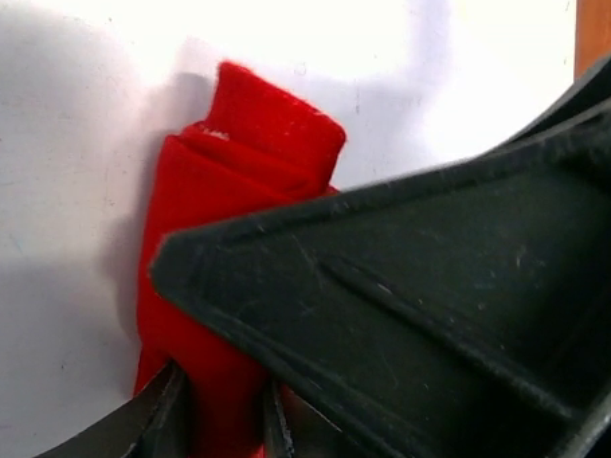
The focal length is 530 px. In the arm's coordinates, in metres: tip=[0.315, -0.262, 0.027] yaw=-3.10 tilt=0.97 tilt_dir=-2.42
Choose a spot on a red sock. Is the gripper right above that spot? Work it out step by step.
Red sock: pixel (265, 149)
Where the gripper would land: (185, 351)
Gap right in the picture ≈ -0.003 m
Gap up in the picture ≈ 0.060 m
Picture right, in the arm's axes = (cos(yaw), sin(yaw)) = (cos(-3.10), sin(-3.10)) = (-0.999, -0.042)
Picture up, in the arm's axes = (-sin(yaw), cos(yaw)) = (0.042, -0.999)
Move = gap right × picture right + gap up × picture up = -0.003 × (-0.999, -0.042) + 0.060 × (0.042, -0.999) = (0.006, -0.060) m
Goal = tip + move = (0.315, -0.262) + (0.006, -0.060) = (0.321, -0.322) m
Length of the move = √(0.006² + (-0.060)²) = 0.060 m
Lined up (within 0.02 m)? 0.060 ≥ 0.02, so no
